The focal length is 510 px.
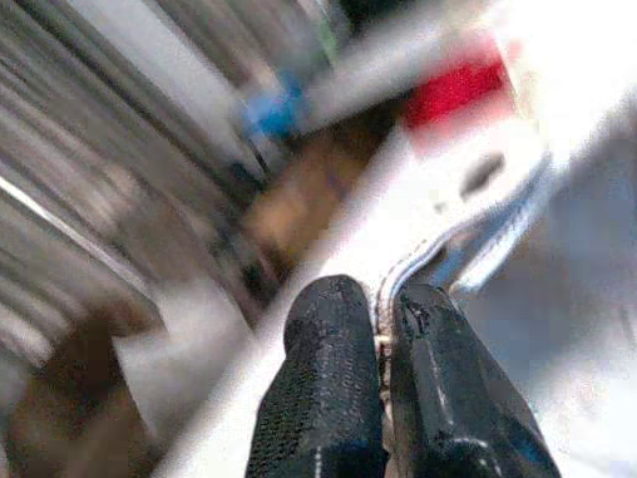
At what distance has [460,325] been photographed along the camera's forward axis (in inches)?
3.00

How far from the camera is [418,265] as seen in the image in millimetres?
97

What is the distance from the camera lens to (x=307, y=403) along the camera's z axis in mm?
62

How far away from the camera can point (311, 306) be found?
81 millimetres

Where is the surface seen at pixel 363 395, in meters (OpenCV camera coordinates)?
(0.006, 0.020, 0.064)

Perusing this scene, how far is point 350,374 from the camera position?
0.066 metres

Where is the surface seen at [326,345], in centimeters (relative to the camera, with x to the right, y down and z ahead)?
(0.1, 1.5, 7.1)

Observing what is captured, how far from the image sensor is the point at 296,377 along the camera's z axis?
0.067 meters

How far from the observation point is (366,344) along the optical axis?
0.242ft

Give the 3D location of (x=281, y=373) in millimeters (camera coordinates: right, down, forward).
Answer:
(-5, 19, 71)

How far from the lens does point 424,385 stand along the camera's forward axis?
0.065 meters

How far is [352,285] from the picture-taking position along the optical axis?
8.9cm
